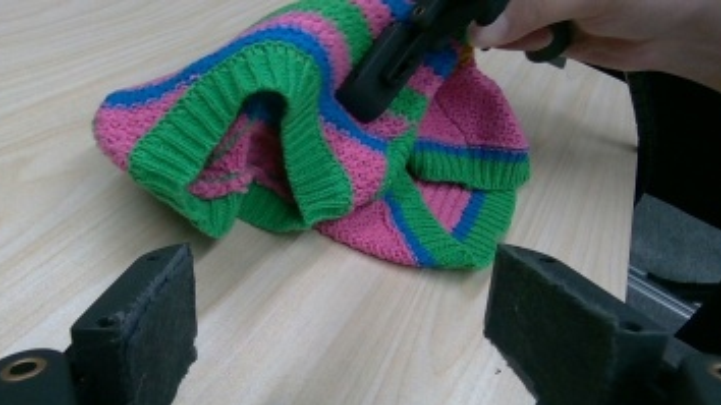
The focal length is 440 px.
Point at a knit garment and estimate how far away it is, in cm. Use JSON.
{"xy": [235, 137], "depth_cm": 17.4}
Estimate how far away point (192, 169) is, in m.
0.157
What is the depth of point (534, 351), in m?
0.085
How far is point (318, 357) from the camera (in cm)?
16.1
